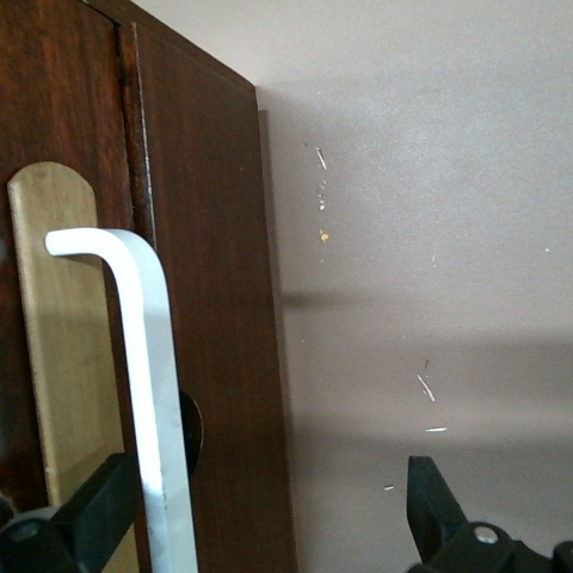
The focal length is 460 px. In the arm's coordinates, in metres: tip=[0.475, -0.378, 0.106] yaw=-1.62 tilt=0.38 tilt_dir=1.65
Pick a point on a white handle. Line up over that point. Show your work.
White handle: pixel (127, 253)
Spot straight below the gripper: (356, 372)
Error right in the image ≈ -0.024 m
Error up in the image ≈ 0.077 m
Image right, in the arm's axes = (cos(yaw), sin(yaw)) = (cos(-1.62), sin(-1.62)) = (-0.049, -0.999)
Image up, in the arm's axes = (-sin(yaw), cos(yaw)) = (0.999, -0.049)
Move = error right · image right + error up · image up = -0.024 · (-0.049, -0.999) + 0.077 · (0.999, -0.049) = (0.078, 0.020) m
Target = tip + move = (0.475, -0.378) + (0.078, 0.020) = (0.553, -0.358) m
Length of the move = √(0.078² + 0.020²) = 0.081 m
Lined up to begin with (within 0.02 m)? 0.081 ≥ 0.02, so no
